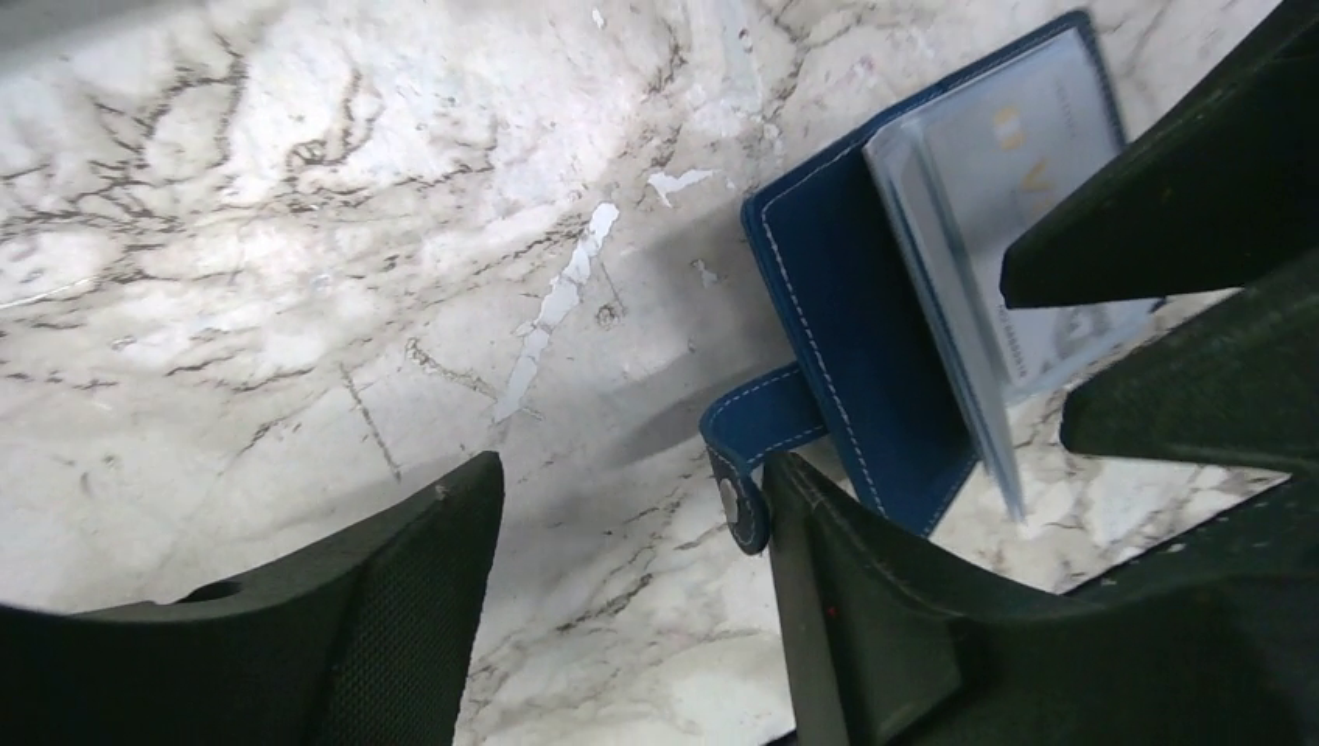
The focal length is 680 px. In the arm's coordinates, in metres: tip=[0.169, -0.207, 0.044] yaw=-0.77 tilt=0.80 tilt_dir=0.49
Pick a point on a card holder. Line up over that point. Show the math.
Card holder: pixel (864, 392)
Going straight down, the gripper lands at: (596, 434)
Error right in the image ≈ 0.057 m
Error up in the image ≈ 0.014 m
Image right, in the arm's axes = (cos(yaw), sin(yaw)) = (cos(-0.77), sin(-0.77)) = (0.718, -0.696)
Image up, in the arm's axes = (-sin(yaw), cos(yaw)) = (0.696, 0.718)
Move = error right × image right + error up × image up = 0.057 × (0.718, -0.696) + 0.014 × (0.696, 0.718) = (0.051, -0.030) m
Target = tip + move = (0.169, -0.207) + (0.051, -0.030) = (0.220, -0.237) m
Distance to move = √(0.051² + (-0.030)²) = 0.059 m
Already lined up (within 0.02 m)? 0.059 ≥ 0.02, so no
